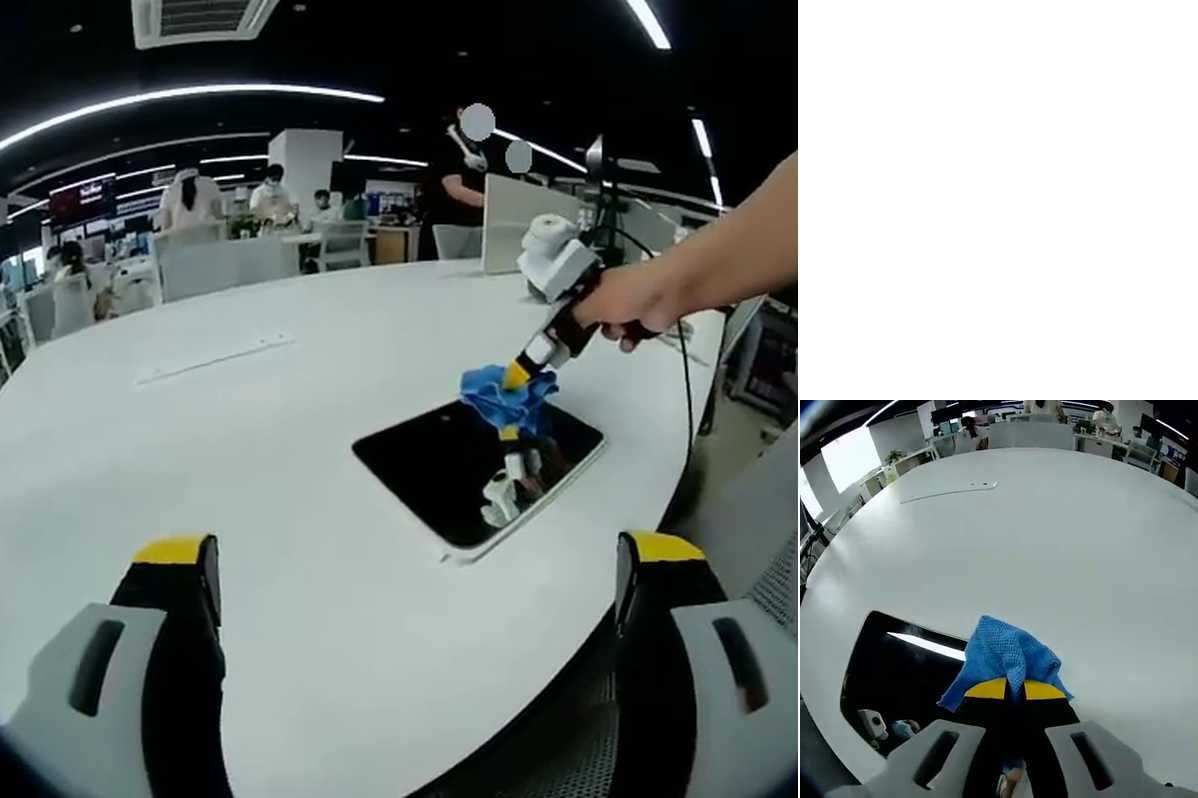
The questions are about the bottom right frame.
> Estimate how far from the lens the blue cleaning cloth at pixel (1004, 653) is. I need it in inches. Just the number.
4.3
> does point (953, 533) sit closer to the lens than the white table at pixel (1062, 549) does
No
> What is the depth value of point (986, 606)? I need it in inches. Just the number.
6.9
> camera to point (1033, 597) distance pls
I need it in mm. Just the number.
172
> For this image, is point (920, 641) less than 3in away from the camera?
No
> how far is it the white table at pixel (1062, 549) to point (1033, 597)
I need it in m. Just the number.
0.081
